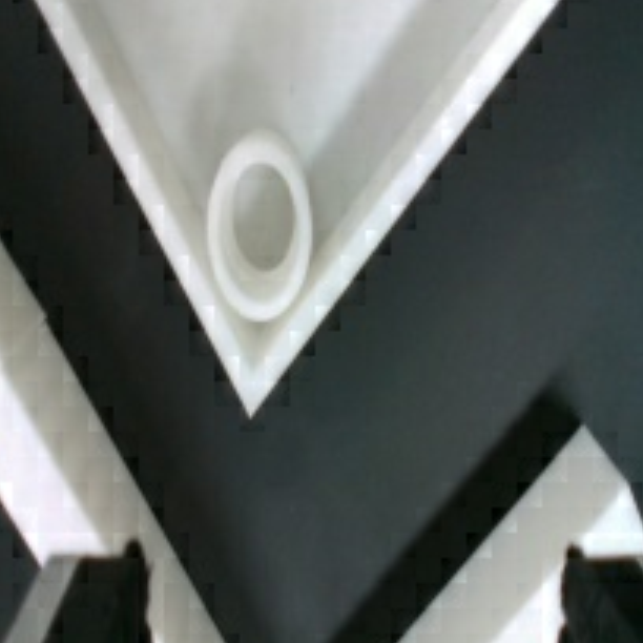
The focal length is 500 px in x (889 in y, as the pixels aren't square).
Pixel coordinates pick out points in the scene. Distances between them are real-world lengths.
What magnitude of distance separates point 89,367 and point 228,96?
3.07 inches

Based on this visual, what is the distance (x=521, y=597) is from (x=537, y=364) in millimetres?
51

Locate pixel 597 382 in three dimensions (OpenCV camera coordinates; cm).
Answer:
(11.0, 1.4, 19.9)

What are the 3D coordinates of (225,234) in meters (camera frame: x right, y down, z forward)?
(-0.033, -0.017, 0.170)

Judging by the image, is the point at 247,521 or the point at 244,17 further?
the point at 247,521

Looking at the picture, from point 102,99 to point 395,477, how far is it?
0.429 ft

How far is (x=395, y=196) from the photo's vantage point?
15.9 cm

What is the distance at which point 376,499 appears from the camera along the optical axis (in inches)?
7.97

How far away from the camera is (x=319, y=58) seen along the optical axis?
17.4 cm

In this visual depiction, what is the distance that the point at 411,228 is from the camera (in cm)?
18.5

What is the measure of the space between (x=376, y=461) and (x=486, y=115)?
0.085m

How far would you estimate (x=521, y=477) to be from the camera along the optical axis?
20.4cm

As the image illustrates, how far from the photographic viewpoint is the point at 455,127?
158 mm

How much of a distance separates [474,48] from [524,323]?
0.064 metres

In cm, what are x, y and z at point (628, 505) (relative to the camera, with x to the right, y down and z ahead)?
(11.1, 3.8, 18.1)

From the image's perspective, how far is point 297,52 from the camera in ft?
0.568

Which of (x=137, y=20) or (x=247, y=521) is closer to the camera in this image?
(x=137, y=20)

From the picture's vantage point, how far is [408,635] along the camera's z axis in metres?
0.209

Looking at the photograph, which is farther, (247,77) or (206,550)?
(206,550)

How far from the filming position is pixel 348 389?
194 millimetres
